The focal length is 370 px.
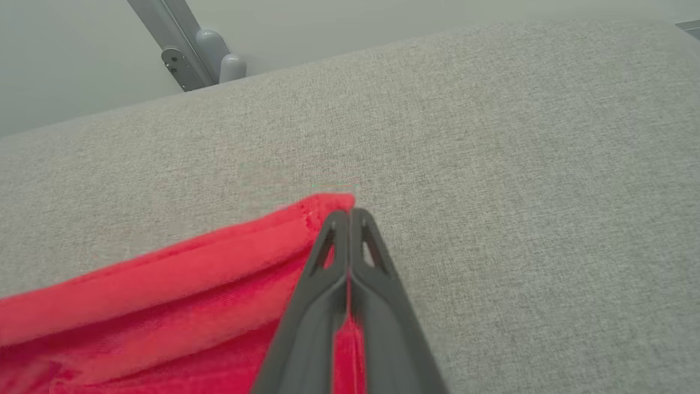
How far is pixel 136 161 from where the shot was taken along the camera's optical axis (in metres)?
0.257

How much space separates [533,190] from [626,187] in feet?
0.161

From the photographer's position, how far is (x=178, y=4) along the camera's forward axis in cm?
51.3

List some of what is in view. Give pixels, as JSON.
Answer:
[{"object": "red hem", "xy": [314, 216]}]

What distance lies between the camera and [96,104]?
62.2 centimetres

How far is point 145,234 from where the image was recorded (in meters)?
0.218

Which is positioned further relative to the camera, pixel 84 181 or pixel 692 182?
pixel 84 181

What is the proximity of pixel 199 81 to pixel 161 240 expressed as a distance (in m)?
0.479

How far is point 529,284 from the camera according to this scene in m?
0.179

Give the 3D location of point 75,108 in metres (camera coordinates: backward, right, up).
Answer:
(-0.624, -0.489, 0.157)

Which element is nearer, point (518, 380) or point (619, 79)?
point (518, 380)

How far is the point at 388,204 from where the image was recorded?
21.0 cm

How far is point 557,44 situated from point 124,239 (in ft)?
1.070

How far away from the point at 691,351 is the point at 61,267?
1.075ft

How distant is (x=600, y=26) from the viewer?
0.282m

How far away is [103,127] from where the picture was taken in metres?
0.291

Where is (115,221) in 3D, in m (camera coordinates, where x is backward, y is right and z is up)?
(-0.226, -0.149, -0.016)

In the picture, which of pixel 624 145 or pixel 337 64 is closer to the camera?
pixel 624 145
